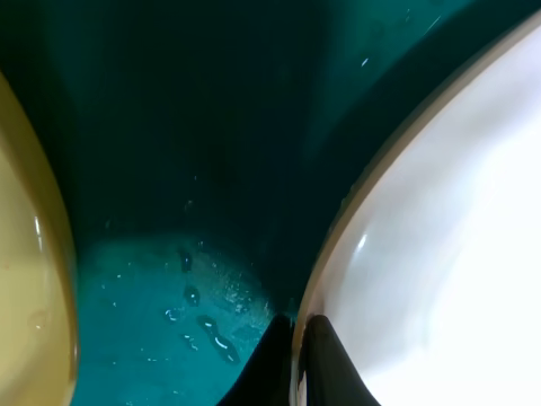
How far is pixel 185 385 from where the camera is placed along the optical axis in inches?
4.60

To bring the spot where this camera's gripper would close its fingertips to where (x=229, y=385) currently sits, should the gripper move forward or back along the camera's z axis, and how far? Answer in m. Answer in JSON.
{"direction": "forward", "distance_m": 0.023}

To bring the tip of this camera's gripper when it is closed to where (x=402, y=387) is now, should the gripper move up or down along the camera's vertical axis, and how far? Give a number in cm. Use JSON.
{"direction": "down", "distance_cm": 2.7}

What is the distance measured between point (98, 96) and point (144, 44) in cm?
1.4

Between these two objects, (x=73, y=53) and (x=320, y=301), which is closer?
(x=73, y=53)

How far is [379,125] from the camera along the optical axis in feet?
0.254

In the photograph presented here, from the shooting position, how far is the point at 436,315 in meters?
0.103

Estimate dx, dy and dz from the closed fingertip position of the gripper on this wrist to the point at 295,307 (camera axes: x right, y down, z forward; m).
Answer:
(0.000, -0.005, 0.007)

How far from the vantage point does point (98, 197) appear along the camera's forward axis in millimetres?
85

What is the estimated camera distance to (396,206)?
0.086m

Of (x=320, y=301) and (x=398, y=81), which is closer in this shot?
(x=398, y=81)

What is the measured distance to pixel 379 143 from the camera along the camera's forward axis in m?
0.079

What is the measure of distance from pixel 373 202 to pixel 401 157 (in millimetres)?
12

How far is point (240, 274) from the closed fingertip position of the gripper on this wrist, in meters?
0.021

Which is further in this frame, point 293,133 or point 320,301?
point 320,301

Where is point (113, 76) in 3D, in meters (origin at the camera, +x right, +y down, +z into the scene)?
(-0.030, -0.024, 0.073)

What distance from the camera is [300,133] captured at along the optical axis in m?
0.078

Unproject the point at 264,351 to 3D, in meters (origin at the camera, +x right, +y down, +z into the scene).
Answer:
(-0.001, 0.030, 0.073)

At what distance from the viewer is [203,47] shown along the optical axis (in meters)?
0.070

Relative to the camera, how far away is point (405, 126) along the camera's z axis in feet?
0.253

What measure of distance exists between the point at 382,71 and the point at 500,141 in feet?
0.107

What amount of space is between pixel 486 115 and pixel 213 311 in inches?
3.30

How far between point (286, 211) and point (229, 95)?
3.0 centimetres

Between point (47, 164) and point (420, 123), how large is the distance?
0.080 m

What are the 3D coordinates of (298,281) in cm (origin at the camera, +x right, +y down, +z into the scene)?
(0.8, 2.1, 9.8)
